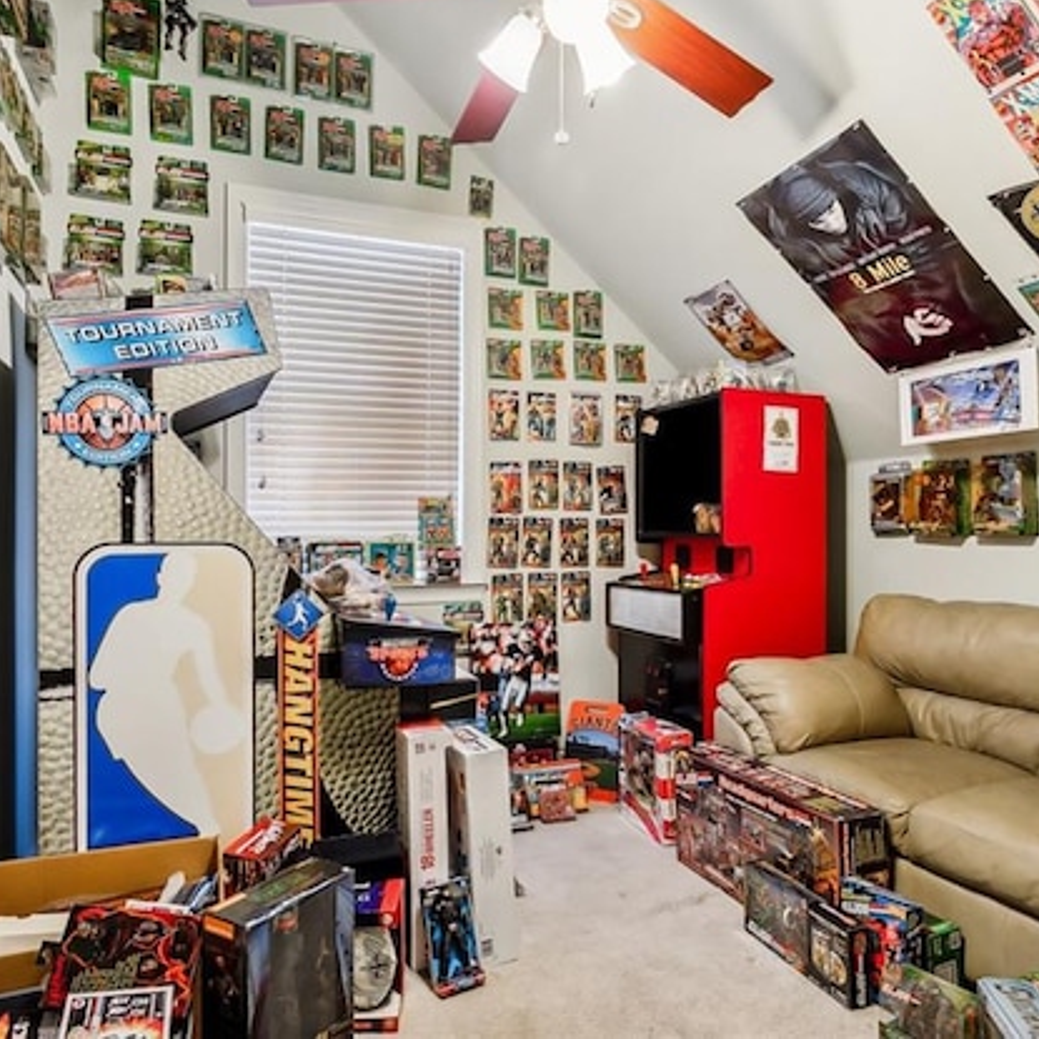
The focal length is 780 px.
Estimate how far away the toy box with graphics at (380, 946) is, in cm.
189.5
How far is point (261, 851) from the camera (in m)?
1.83
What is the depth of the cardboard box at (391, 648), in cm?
212.5
